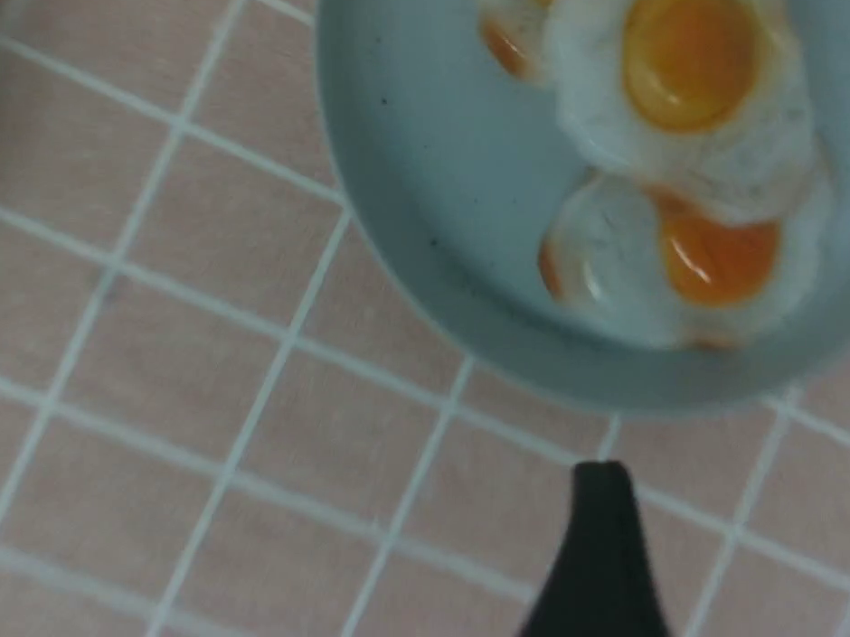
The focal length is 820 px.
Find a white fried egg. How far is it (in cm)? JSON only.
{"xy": [674, 66], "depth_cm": 22.3}
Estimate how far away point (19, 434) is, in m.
0.21
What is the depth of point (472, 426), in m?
0.23
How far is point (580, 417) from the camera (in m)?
0.24
